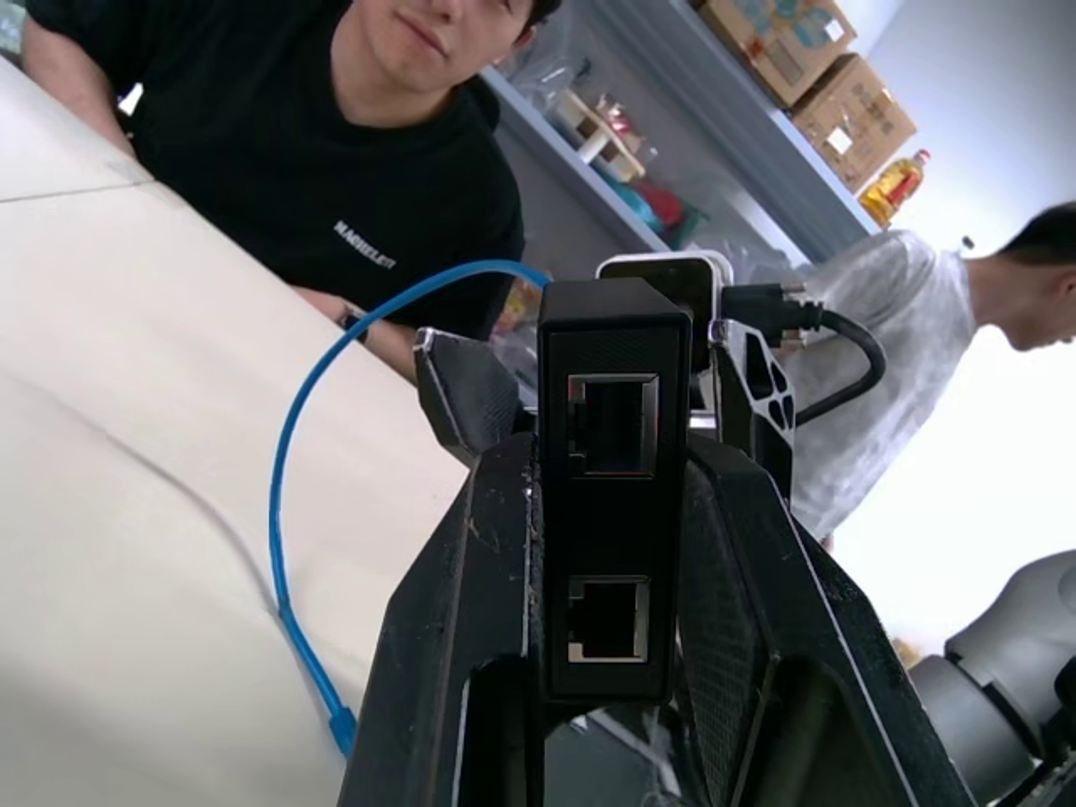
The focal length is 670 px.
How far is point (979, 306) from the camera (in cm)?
110.7
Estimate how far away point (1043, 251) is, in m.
1.050
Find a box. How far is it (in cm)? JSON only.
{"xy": [614, 505], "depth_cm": 9.2}
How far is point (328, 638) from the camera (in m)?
0.267
